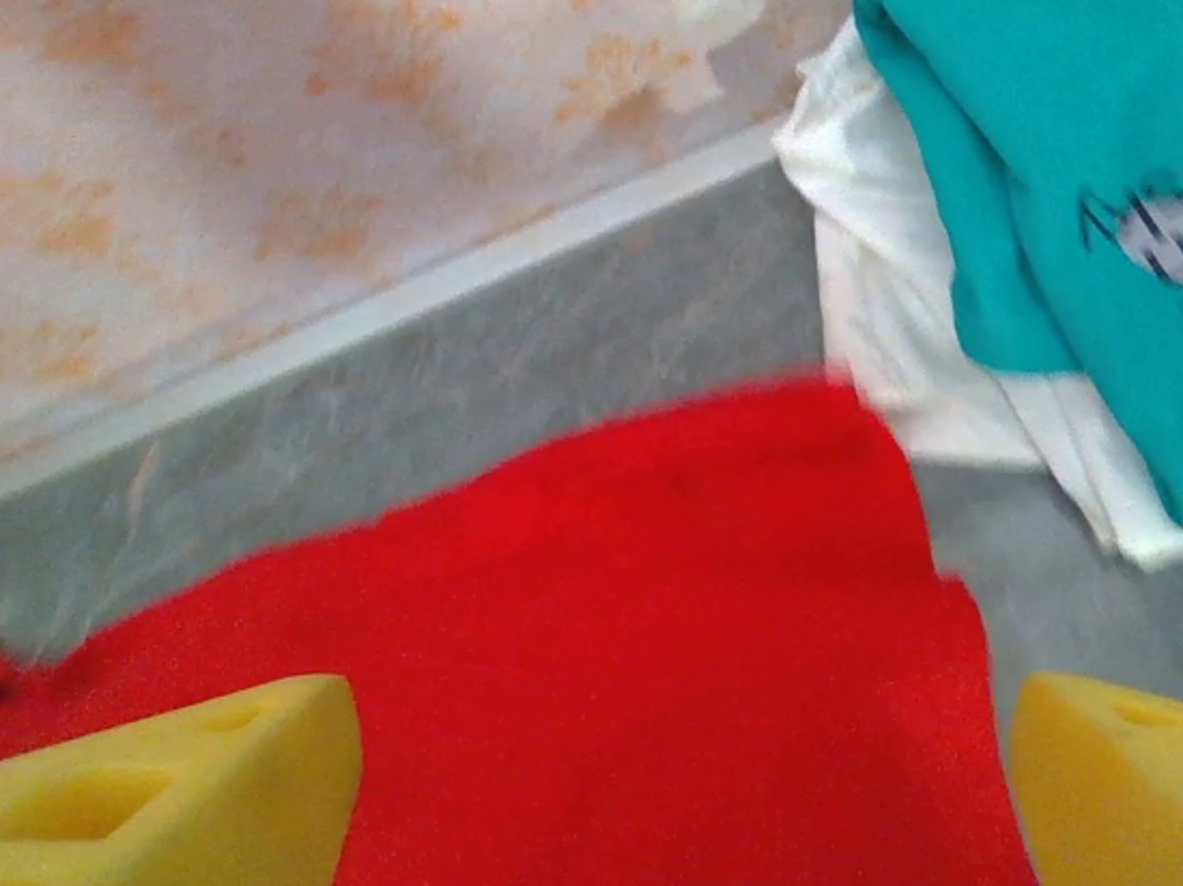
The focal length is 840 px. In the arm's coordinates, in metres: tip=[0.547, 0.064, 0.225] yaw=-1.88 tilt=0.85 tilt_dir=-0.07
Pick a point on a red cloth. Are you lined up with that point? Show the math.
Red cloth: pixel (663, 667)
Where the gripper would land, going straight down: (836, 719)
Offset right in the picture ≈ -0.056 m
Offset up in the picture ≈ 0.017 m
Picture right, in the arm's axes = (cos(yaw), sin(yaw)) = (cos(-1.88), sin(-1.88)) = (-0.304, -0.953)
Picture up, in the arm's axes = (-sin(yaw), cos(yaw)) = (0.953, -0.304)
Move = offset right × picture right + offset up × picture up = -0.056 × (-0.304, -0.953) + 0.017 × (0.953, -0.304) = (0.033, 0.048) m
Target = tip + move = (0.547, 0.064) + (0.033, 0.048) = (0.580, 0.112) m
Distance to move = √(0.033² + 0.048²) = 0.058 m
Lined up (within 0.02 m)? 0.058 ≥ 0.02, so no
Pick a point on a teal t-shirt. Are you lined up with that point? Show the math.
Teal t-shirt: pixel (1123, 76)
Where the gripper would land, going straight down: (836, 719)
Offset right in the picture ≈ 0.108 m
Offset up in the picture ≈ 0.191 m
Picture right, in the arm's axes = (cos(yaw), sin(yaw)) = (cos(-1.88), sin(-1.88)) = (-0.304, -0.953)
Picture up, in the arm's axes = (-sin(yaw), cos(yaw)) = (0.953, -0.304)
Move = offset right × picture right + offset up × picture up = 0.108 × (-0.304, -0.953) + 0.191 × (0.953, -0.304) = (0.149, -0.161) m
Target = tip + move = (0.547, 0.064) + (0.149, -0.161) = (0.696, -0.097) m
Distance to move = √(0.149² + (-0.161)²) = 0.219 m
Lined up (within 0.02 m)? 0.219 ≥ 0.02, so no
